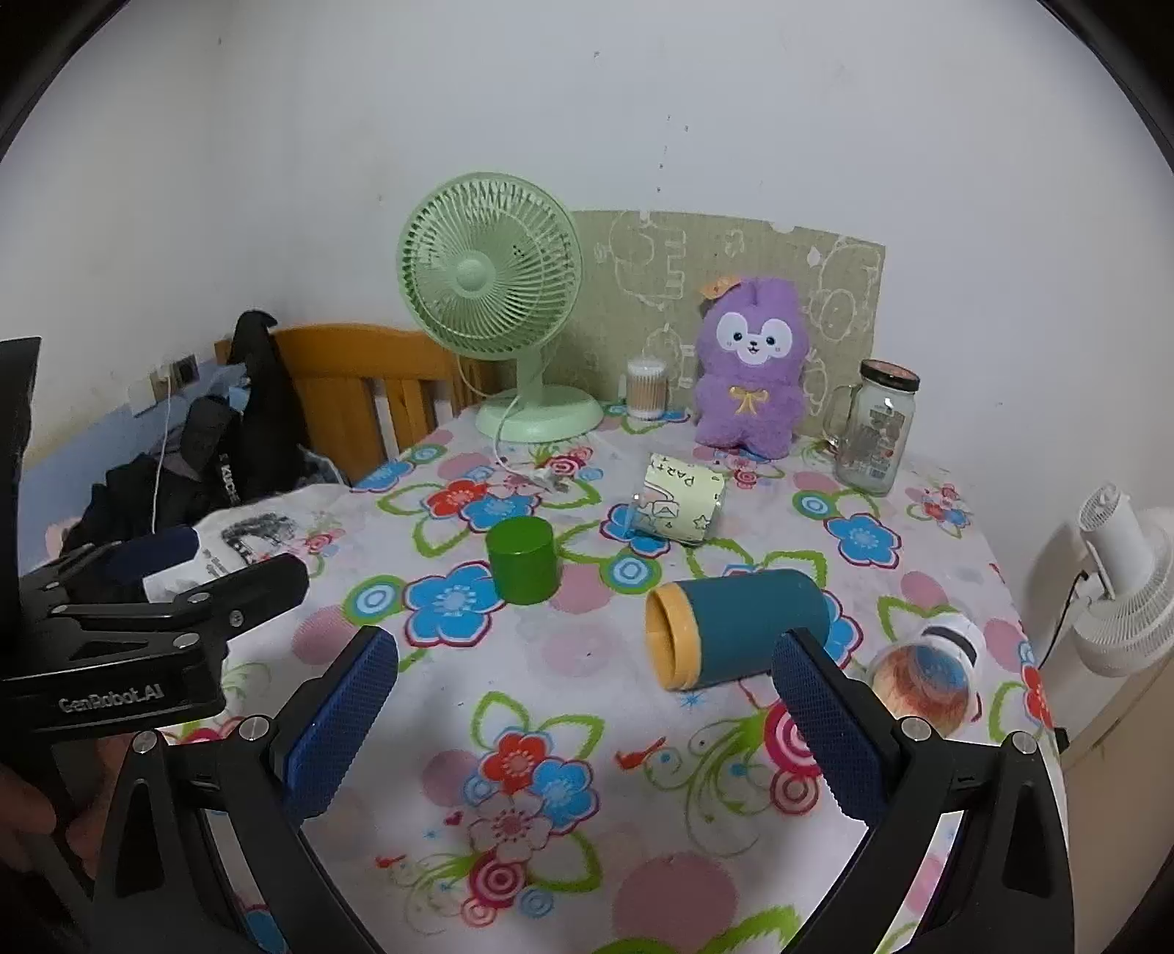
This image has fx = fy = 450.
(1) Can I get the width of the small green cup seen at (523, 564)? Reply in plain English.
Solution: Around 47 mm, I'd say.
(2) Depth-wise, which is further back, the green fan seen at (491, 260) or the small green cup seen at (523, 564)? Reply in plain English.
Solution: The farther one is the green fan.
